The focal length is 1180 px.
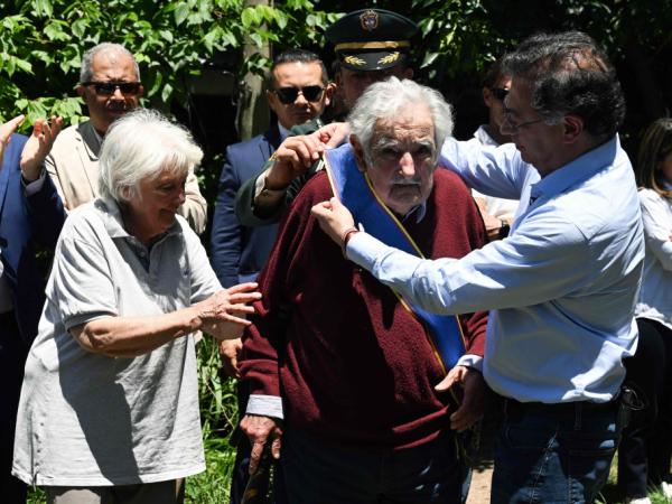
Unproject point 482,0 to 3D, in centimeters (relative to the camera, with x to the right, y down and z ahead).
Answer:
(86, -149, 698)

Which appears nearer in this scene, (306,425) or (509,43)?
(306,425)

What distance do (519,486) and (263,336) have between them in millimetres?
928

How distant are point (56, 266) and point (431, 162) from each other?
1247mm

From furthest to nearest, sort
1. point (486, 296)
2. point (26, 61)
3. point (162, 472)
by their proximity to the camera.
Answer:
point (26, 61), point (162, 472), point (486, 296)

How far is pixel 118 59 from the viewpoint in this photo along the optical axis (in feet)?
17.0

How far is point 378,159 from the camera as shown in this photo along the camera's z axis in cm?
353

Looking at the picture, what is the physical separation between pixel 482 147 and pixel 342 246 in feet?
2.88

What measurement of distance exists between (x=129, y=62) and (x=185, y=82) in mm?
1659

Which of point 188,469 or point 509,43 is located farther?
point 509,43

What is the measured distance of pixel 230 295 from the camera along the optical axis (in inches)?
143

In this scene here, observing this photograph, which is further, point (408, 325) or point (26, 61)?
point (26, 61)

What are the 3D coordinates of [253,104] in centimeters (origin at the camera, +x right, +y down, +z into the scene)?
(-47, -84, 678)

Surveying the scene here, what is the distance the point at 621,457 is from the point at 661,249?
1072mm

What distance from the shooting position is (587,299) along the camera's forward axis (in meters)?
3.32

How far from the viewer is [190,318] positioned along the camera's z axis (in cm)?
365

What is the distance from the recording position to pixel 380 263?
3.36m

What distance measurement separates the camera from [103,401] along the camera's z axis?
379 cm

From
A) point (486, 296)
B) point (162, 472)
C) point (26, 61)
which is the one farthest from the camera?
point (26, 61)

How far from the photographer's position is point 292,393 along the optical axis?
12.0 ft

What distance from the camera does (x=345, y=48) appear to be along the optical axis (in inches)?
191

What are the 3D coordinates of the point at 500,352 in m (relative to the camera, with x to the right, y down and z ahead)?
(0.47, 0.29, 3.42)

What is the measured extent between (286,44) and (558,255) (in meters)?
4.09
